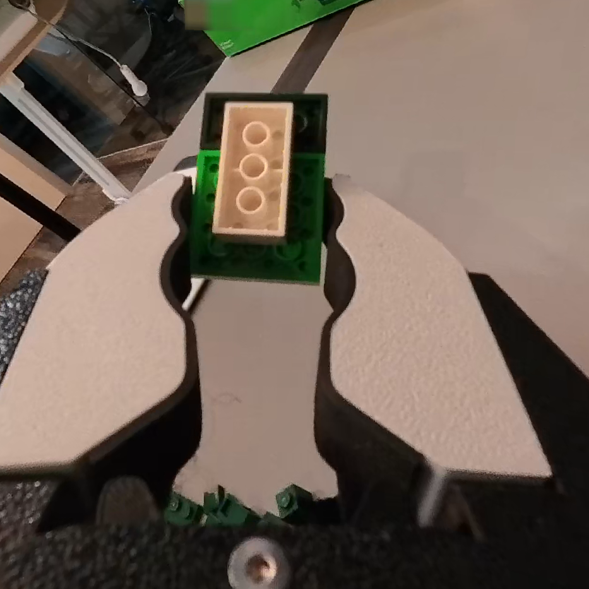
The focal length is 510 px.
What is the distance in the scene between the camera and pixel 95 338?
0.260ft

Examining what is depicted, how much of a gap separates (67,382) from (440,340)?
0.185 feet

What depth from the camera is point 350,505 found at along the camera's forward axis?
0.166 m

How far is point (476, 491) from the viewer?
67 millimetres

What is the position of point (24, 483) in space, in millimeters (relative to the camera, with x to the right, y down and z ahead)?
(-33, 21, 63)

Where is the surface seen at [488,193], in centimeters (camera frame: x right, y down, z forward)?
(7.3, -4.1, 19.6)

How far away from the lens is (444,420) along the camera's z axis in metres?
0.073

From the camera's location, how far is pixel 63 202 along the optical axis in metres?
3.453

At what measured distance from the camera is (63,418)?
0.069 m

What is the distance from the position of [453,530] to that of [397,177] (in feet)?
0.614

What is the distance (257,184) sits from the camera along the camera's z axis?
11.3cm

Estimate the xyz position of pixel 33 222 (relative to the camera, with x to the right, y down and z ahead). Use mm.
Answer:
(-1885, -555, 3475)

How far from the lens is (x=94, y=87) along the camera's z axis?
10.648 feet

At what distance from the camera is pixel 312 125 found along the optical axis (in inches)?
4.88

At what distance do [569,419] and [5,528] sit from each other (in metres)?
0.071
